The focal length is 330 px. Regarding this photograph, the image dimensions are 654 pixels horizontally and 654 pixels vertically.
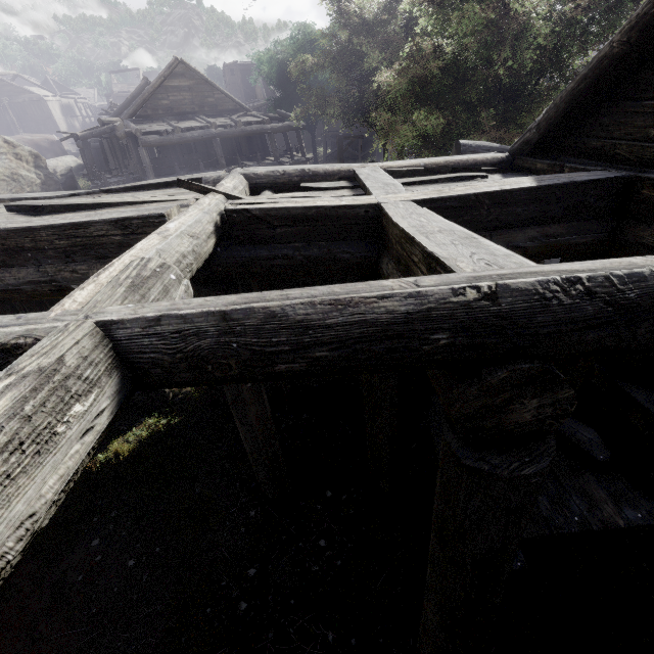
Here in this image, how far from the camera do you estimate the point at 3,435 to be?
0.98 m

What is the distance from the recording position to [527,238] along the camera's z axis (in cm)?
346

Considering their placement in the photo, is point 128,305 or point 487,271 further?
point 128,305

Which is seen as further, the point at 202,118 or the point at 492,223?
the point at 202,118

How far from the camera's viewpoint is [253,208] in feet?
10.8

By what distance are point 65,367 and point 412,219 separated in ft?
7.55

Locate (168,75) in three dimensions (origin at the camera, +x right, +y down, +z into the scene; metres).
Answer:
(-9.87, -15.65, 20.31)

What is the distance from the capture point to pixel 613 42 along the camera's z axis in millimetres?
3205

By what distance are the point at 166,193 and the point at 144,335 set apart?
4.41 metres

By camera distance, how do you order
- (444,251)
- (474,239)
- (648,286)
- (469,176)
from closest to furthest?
(648,286)
(444,251)
(474,239)
(469,176)

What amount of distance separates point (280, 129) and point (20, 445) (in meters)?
26.8

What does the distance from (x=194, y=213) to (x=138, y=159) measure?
22472mm

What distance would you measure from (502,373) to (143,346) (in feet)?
5.07

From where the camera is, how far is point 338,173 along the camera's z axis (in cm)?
506

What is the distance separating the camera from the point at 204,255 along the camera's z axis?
292 cm

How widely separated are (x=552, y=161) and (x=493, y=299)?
4233 mm

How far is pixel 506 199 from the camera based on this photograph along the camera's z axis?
3.30m

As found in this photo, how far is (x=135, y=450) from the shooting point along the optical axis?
720 centimetres

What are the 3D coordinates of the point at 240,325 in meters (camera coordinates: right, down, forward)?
(-0.37, -0.01, 1.38)

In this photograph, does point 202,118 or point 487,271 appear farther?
point 202,118

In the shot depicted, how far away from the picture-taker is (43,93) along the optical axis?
163 ft

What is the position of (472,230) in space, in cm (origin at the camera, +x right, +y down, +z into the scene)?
(154, -102, 346)

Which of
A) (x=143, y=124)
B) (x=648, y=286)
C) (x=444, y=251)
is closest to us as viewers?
(x=648, y=286)
